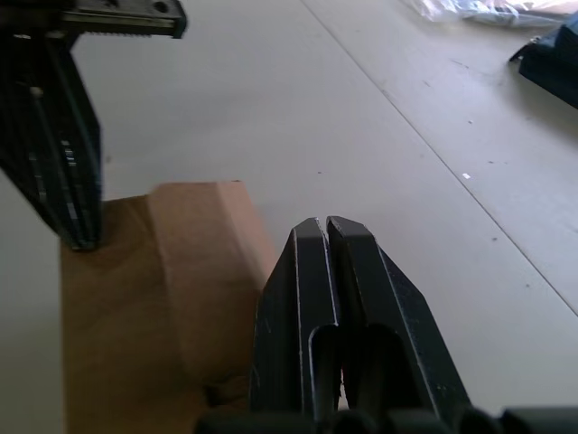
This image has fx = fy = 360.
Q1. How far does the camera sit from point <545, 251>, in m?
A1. Close to 0.216 m.

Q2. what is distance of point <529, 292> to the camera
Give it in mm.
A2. It's roughly 197 mm from the lens.

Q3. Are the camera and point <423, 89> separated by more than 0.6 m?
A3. no

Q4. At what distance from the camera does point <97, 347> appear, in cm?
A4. Approximately 9.0 cm.

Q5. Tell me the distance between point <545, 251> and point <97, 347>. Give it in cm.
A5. ~23.9 cm

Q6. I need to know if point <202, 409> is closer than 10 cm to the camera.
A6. yes

